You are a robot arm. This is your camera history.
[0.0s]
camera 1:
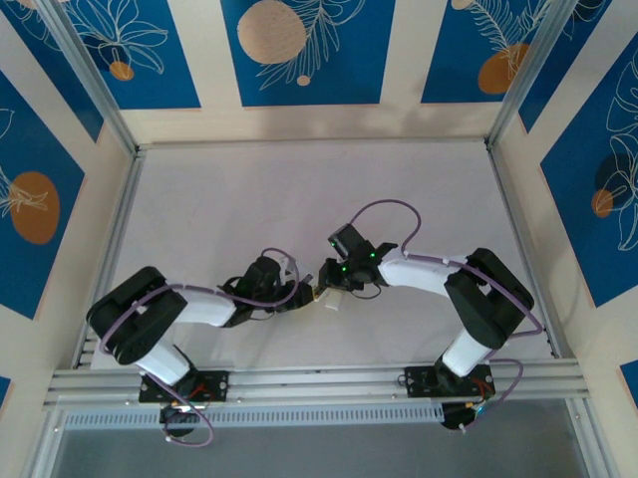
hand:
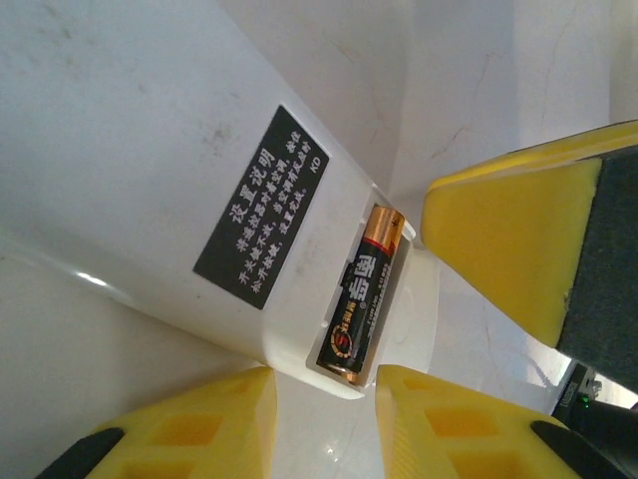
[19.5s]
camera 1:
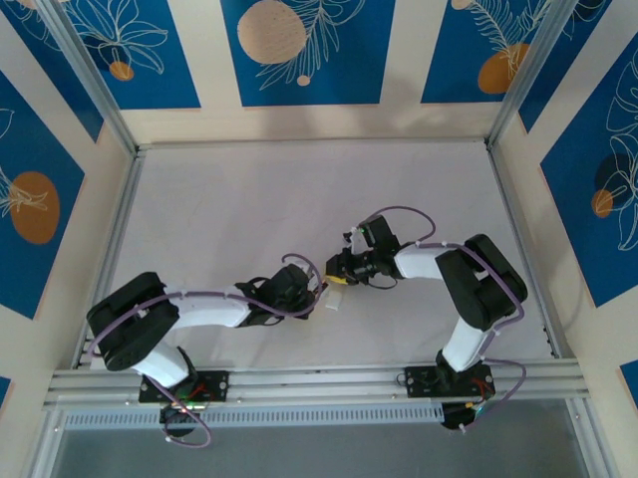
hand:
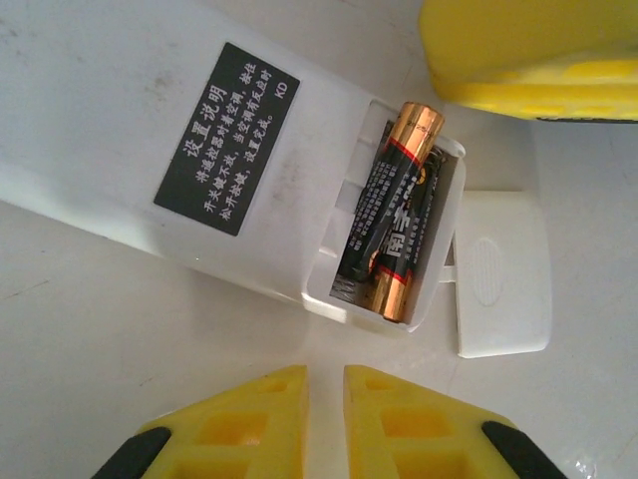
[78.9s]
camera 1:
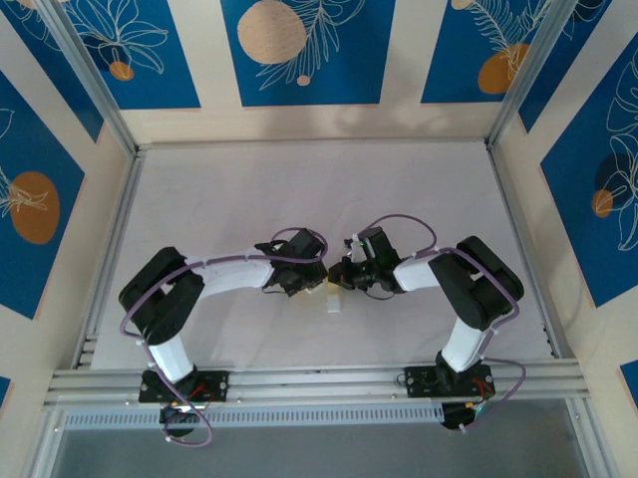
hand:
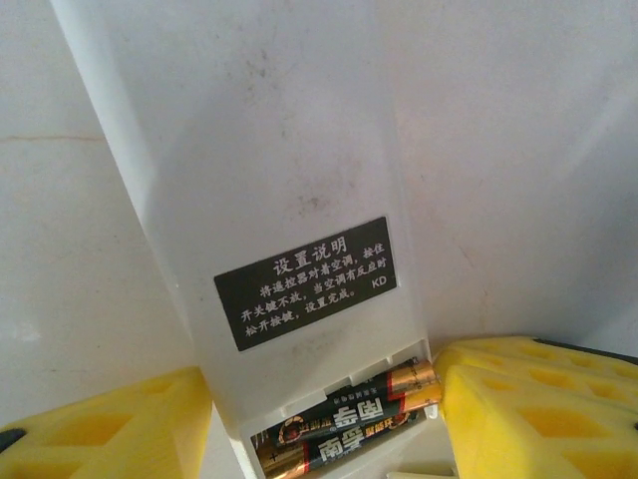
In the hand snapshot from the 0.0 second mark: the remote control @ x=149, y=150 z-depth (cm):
5.8
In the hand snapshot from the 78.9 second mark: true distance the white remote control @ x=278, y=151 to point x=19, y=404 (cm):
7.7
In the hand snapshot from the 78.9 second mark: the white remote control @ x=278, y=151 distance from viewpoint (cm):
7.1
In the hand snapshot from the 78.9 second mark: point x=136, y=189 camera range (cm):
6.6
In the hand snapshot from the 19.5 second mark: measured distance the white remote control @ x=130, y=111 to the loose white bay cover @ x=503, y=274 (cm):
10.5
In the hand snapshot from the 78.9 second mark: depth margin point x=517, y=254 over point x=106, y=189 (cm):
5.0
